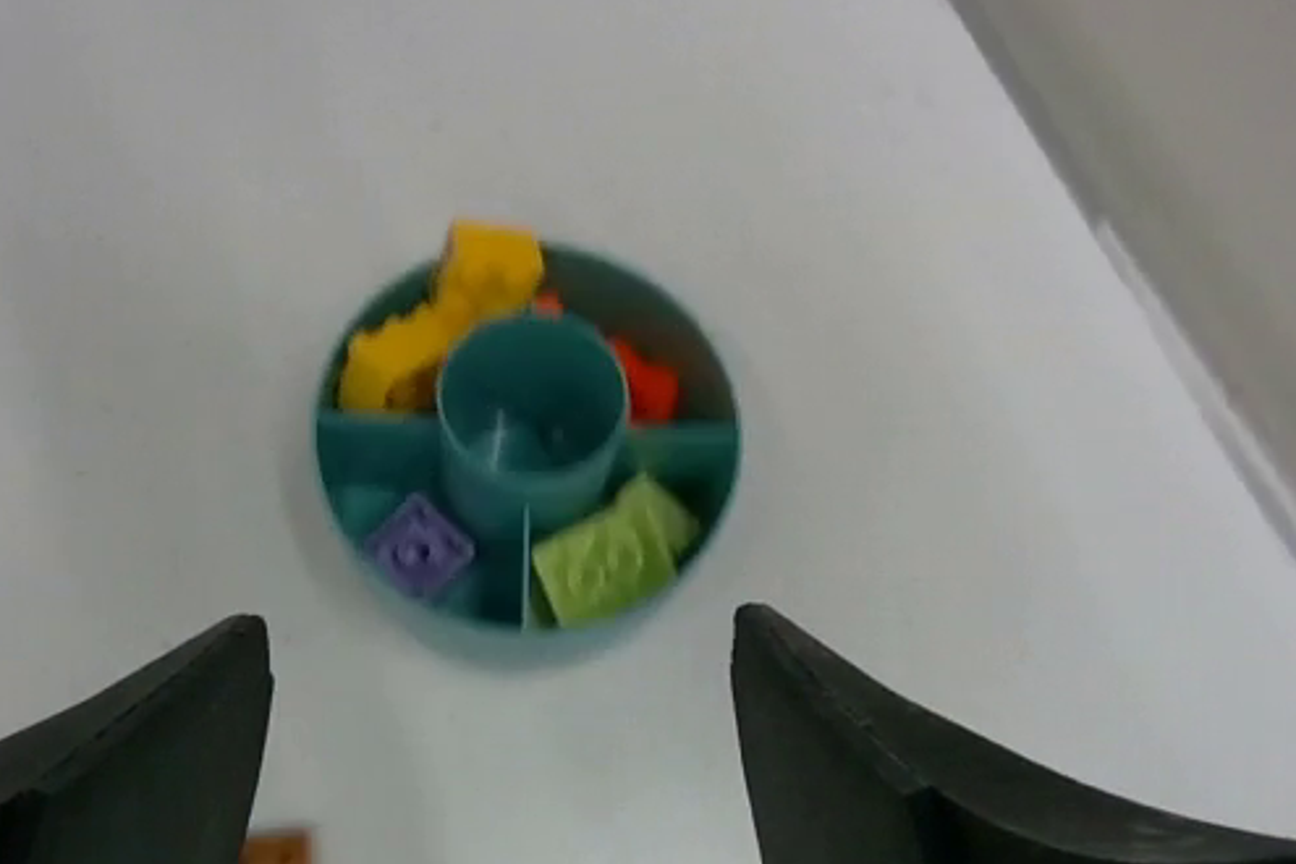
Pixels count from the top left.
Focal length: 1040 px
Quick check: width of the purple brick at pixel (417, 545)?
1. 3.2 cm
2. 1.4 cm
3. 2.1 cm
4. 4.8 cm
1.
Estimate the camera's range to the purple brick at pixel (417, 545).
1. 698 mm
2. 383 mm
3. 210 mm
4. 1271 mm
2.
